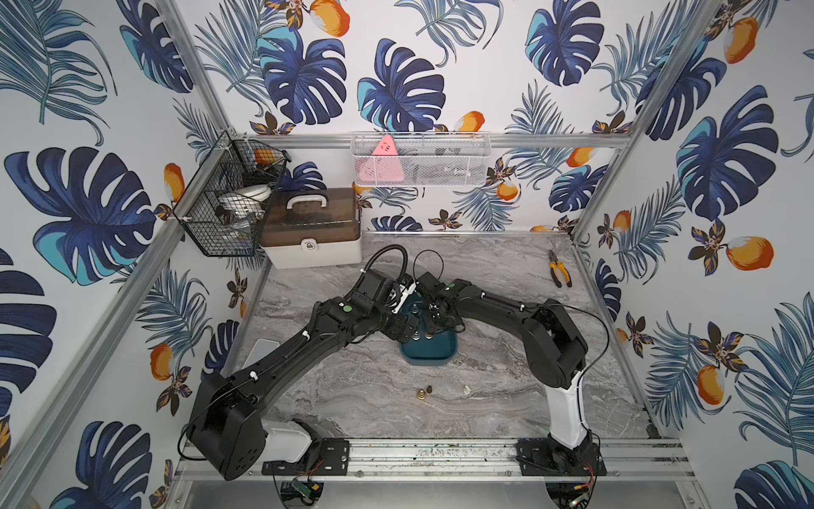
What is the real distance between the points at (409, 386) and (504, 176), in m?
0.745
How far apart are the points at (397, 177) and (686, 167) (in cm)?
72.7
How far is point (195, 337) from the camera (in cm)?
82.4
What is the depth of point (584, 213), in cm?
117.4
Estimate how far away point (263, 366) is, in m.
0.458
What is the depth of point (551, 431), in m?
0.664
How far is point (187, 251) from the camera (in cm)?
79.2
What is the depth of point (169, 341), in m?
0.726
